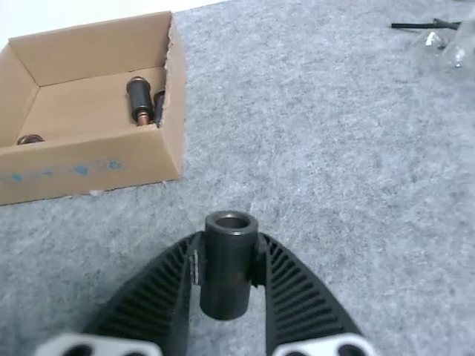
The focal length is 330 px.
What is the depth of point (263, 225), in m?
0.208
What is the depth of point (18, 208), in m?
0.243
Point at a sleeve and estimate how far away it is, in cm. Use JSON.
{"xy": [226, 271], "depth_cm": 12.2}
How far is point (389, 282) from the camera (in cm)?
17.8
